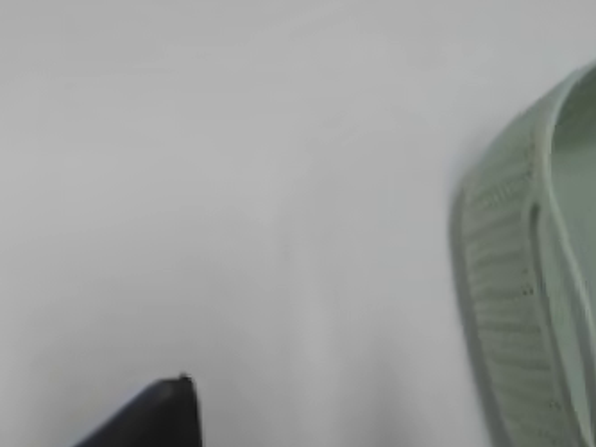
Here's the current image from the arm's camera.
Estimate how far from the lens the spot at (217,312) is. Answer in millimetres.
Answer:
Approx. 287 mm.
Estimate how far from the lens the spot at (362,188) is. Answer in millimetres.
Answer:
Approx. 306 mm.
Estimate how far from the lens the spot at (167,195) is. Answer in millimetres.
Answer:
Approx. 290 mm.
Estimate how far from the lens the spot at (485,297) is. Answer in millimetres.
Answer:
Approx. 279 mm.
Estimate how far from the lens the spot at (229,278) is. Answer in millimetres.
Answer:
Approx. 290 mm.
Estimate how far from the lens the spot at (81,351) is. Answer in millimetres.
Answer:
Approx. 277 mm.
